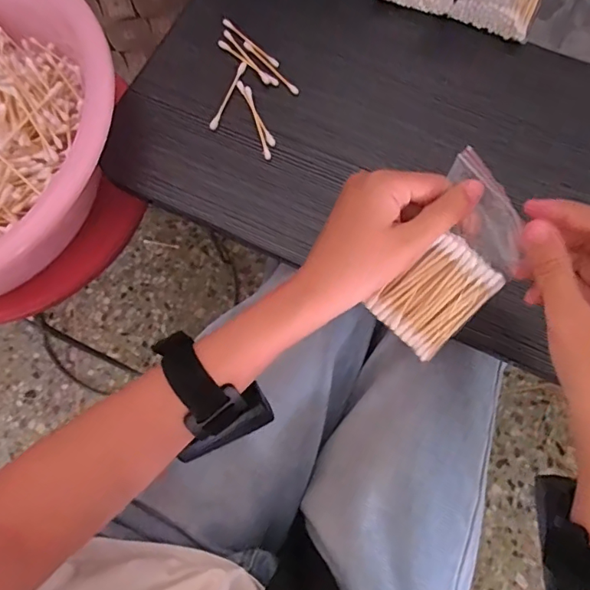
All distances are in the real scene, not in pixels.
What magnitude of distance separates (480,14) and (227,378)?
37.6cm

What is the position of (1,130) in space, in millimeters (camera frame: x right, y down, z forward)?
(-235, -131, 386)

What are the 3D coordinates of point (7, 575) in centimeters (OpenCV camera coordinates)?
(-13.8, 13.4, 23.1)

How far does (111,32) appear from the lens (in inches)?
27.32

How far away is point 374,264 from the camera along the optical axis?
0.283m

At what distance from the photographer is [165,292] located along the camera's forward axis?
2.943 ft

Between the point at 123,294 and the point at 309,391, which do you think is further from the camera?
the point at 123,294

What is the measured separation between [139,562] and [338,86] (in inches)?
15.73

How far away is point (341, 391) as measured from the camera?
411 millimetres

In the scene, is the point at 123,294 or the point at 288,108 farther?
the point at 123,294

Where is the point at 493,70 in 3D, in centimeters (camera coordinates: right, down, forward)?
(17.1, -19.3, 41.5)

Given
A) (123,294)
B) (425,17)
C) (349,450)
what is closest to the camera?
(349,450)

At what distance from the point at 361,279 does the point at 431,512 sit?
18.4cm

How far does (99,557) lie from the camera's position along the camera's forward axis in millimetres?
338

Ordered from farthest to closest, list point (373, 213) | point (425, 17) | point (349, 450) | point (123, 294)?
point (123, 294), point (425, 17), point (349, 450), point (373, 213)

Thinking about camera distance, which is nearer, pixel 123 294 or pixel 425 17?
pixel 425 17

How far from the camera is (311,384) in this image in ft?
1.253

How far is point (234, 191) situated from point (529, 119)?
0.255 meters

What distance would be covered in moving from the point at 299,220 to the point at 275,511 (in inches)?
9.39

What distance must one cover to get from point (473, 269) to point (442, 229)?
0.101 feet

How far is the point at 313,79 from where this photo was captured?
1.370 feet

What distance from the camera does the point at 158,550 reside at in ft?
1.113

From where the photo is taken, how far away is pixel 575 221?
0.861ft
